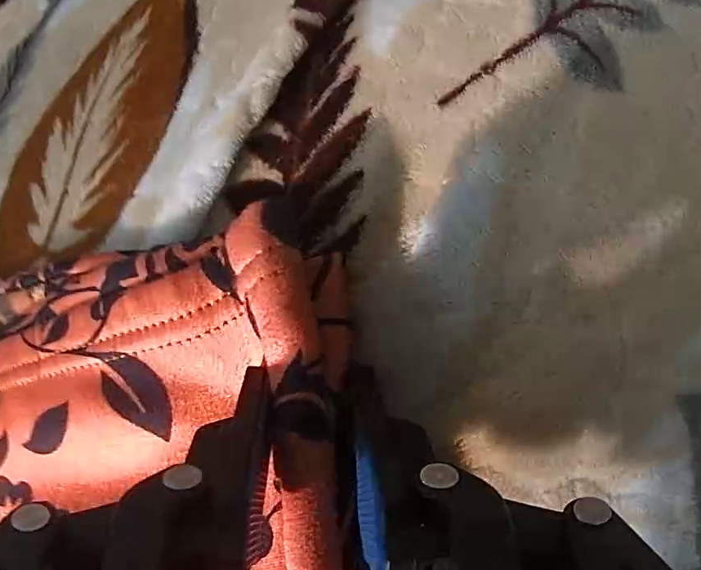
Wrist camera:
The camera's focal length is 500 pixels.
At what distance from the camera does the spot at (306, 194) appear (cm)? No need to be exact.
~14 cm.

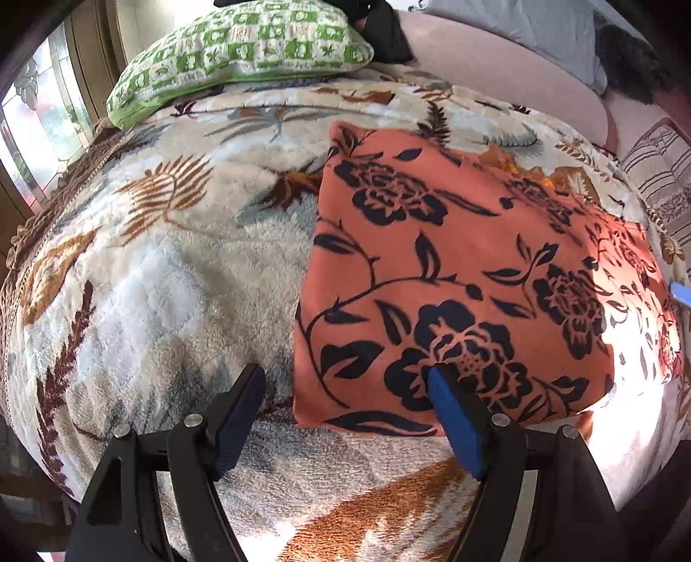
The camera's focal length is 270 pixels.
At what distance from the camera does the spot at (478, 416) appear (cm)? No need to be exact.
~7 cm.

